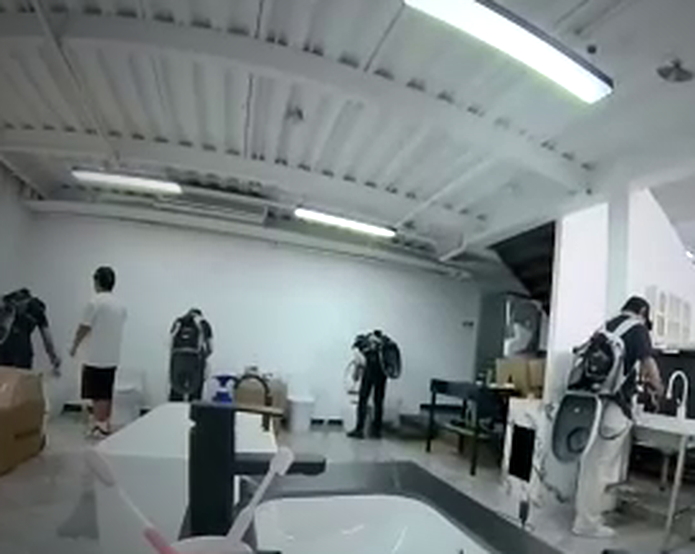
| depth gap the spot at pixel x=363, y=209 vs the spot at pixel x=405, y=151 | 3.8 feet. |
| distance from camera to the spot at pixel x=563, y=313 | 10.5 feet. |
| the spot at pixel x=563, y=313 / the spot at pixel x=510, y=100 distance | 6.4 feet. |
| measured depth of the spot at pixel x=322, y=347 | 15.7 feet. |
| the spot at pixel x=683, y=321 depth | 11.9 feet. |
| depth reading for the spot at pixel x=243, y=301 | 15.2 feet. |
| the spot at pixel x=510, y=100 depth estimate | 8.3 feet. |
